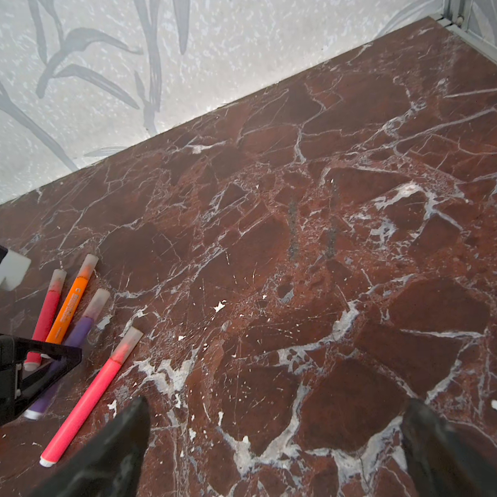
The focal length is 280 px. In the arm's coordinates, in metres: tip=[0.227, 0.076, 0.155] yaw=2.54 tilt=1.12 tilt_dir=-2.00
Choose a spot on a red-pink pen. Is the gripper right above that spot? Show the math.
Red-pink pen: pixel (52, 454)
Where the gripper would land: (336, 440)
Gap right in the image ~ -0.263 m
Gap up in the image ~ -0.005 m
Image right, in the arm's axes = (cos(yaw), sin(yaw)) = (cos(2.54), sin(2.54)) = (-0.824, 0.566)
Image up, in the arm's axes = (-sin(yaw), cos(yaw)) = (-0.566, -0.824)
Move = gap right * image right + gap up * image up = -0.263 * (-0.824, 0.566) + (-0.005) * (-0.566, -0.824) = (0.220, -0.145) m
Target = tip + move = (0.227, 0.076) + (0.220, -0.145) = (0.447, -0.069) m
Distance to move = sqrt(0.220**2 + (-0.145)**2) = 0.263 m
Lined up (within 0.02 m)? 0.263 >= 0.02, so no
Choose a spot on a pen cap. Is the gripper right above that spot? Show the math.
Pen cap: pixel (132, 337)
Where the gripper would land: (336, 440)
Gap right in the image ~ -0.206 m
Gap up in the image ~ 0.094 m
Image right, in the arm's axes = (cos(yaw), sin(yaw)) = (cos(2.54), sin(2.54)) = (-0.824, 0.566)
Image up, in the arm's axes = (-sin(yaw), cos(yaw)) = (-0.566, -0.824)
Move = gap right * image right + gap up * image up = -0.206 * (-0.824, 0.566) + 0.094 * (-0.566, -0.824) = (0.117, -0.194) m
Target = tip + move = (0.227, 0.076) + (0.117, -0.194) = (0.344, -0.118) m
Distance to move = sqrt(0.117**2 + (-0.194)**2) = 0.227 m
Lined up (within 0.02 m)? 0.227 >= 0.02, so no
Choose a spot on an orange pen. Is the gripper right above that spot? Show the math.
Orange pen: pixel (57, 332)
Where the gripper would land: (336, 440)
Gap right in the image ~ -0.322 m
Gap up in the image ~ 0.112 m
Image right, in the arm's axes = (cos(yaw), sin(yaw)) = (cos(2.54), sin(2.54)) = (-0.824, 0.566)
Image up, in the arm's axes = (-sin(yaw), cos(yaw)) = (-0.566, -0.824)
Move = gap right * image right + gap up * image up = -0.322 * (-0.824, 0.566) + 0.112 * (-0.566, -0.824) = (0.202, -0.275) m
Target = tip + move = (0.227, 0.076) + (0.202, -0.275) = (0.429, -0.199) m
Distance to move = sqrt(0.202**2 + (-0.275)**2) = 0.341 m
Lined up (within 0.02 m)? 0.341 >= 0.02, so no
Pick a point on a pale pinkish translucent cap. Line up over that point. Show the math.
Pale pinkish translucent cap: pixel (96, 304)
Where the gripper would land: (336, 440)
Gap right in the image ~ -0.279 m
Gap up in the image ~ 0.142 m
Image right, in the arm's axes = (cos(yaw), sin(yaw)) = (cos(2.54), sin(2.54)) = (-0.824, 0.566)
Image up, in the arm's axes = (-sin(yaw), cos(yaw)) = (-0.566, -0.824)
Move = gap right * image right + gap up * image up = -0.279 * (-0.824, 0.566) + 0.142 * (-0.566, -0.824) = (0.150, -0.275) m
Target = tip + move = (0.227, 0.076) + (0.150, -0.275) = (0.377, -0.199) m
Distance to move = sqrt(0.150**2 + (-0.275)**2) = 0.313 m
Lined up to begin with (within 0.02 m)? 0.313 >= 0.02, so no
